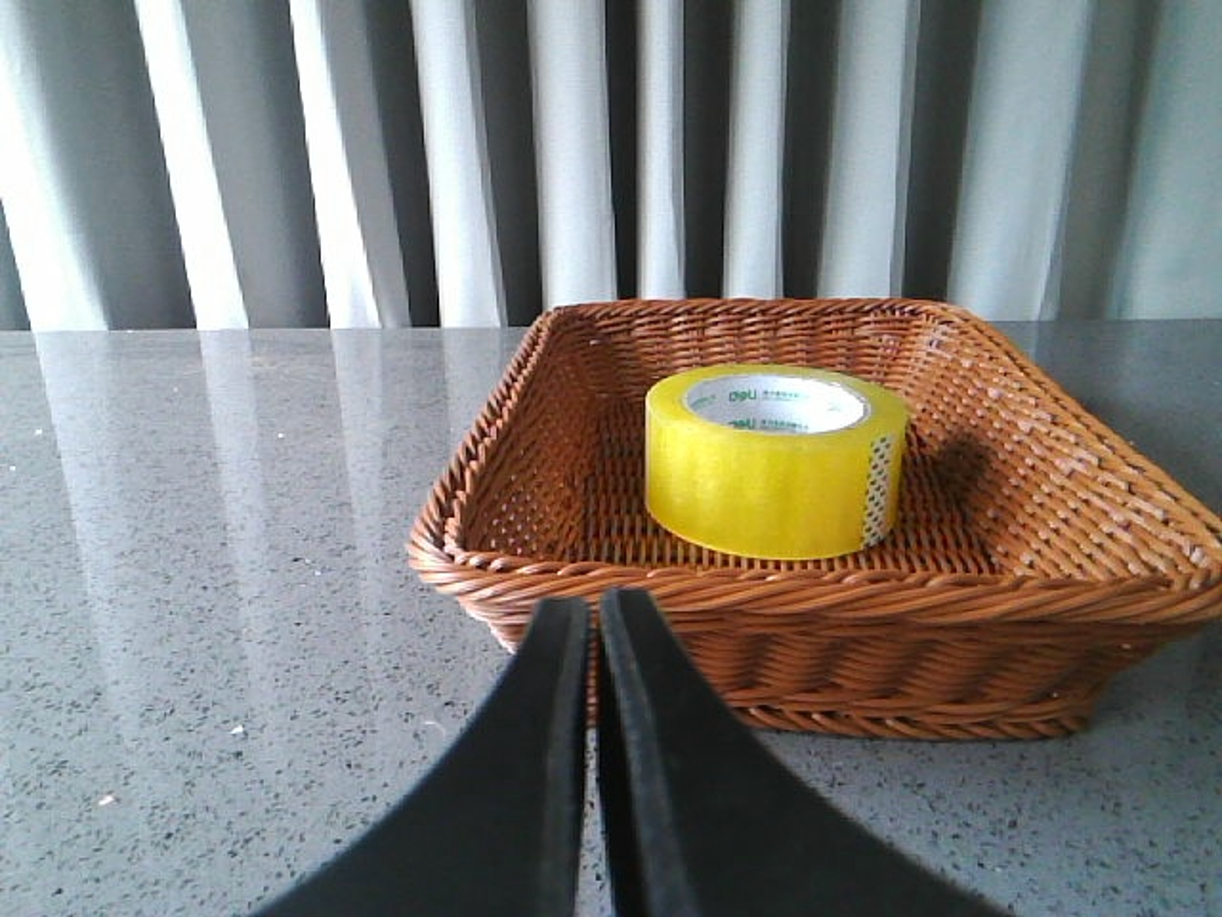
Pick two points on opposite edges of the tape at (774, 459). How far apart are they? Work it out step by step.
Actual size ≈ 10.6 cm
Opposite edges: (646, 462), (900, 462)
Apparent size = 900 - 646 = 254 px
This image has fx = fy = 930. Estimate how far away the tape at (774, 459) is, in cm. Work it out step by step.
Depth = focal length × actual size / apparent size = 930 × 10.6 / 254 = 38.8 cm
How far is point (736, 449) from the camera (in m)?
0.368
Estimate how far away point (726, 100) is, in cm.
74.7
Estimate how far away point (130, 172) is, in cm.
79.5
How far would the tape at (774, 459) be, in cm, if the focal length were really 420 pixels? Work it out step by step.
Depth = focal length × actual size / apparent size = 420 × 10.6 / 254 = 17.5 cm
